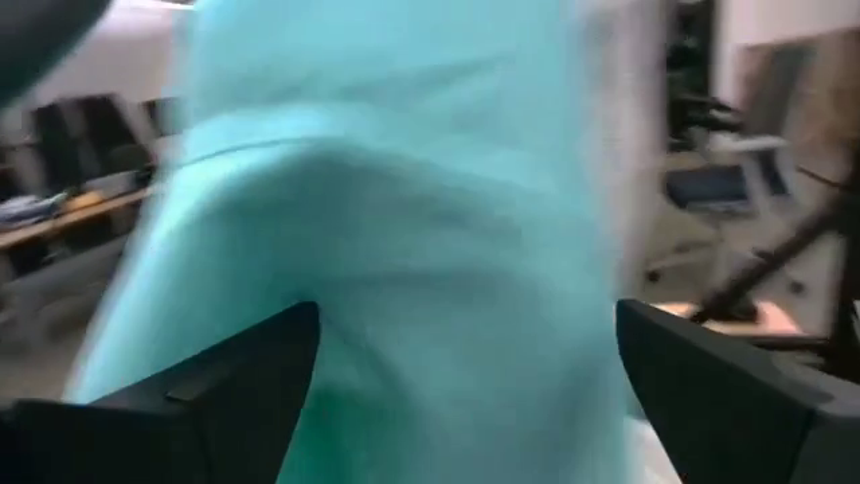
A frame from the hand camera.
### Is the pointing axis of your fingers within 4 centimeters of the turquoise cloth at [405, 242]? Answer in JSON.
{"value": true}

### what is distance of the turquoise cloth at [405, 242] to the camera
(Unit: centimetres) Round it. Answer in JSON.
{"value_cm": 11}

